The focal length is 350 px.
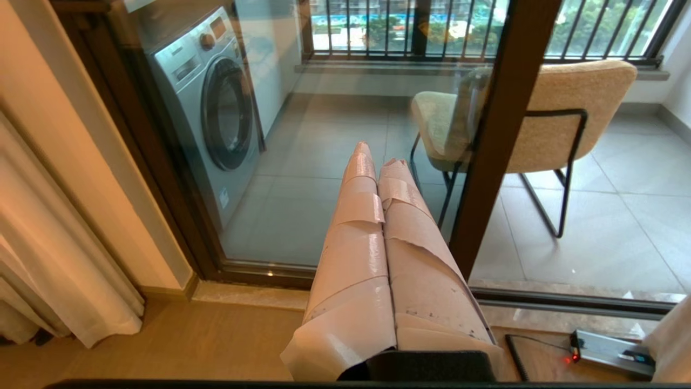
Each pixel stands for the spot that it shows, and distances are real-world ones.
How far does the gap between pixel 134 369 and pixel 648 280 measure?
1918mm

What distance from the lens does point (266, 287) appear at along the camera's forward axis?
4.412ft

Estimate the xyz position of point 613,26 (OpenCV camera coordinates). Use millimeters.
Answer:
(1597, -1059, 2058)

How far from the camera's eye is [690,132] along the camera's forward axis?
2009mm

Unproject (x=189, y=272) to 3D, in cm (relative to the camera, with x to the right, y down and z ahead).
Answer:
(-59.2, 26.1, 132.4)

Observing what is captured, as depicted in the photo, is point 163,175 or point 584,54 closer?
point 163,175

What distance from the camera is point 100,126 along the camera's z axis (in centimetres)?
85.2

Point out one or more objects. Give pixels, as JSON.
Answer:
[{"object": "cable", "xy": [513, 353]}]

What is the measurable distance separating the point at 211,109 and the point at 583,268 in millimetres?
1497

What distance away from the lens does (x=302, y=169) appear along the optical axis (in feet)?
3.28

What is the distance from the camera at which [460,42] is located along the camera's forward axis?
2.246 feet

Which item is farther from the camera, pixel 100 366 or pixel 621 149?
pixel 621 149

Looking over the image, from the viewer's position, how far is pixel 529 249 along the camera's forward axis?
1.50m

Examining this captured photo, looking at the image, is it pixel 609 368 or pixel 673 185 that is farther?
pixel 673 185

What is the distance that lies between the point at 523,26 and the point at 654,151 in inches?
76.45

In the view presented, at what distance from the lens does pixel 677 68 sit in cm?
206.8

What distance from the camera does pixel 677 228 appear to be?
1547 mm

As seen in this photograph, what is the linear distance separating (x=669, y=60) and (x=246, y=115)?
256.1 cm
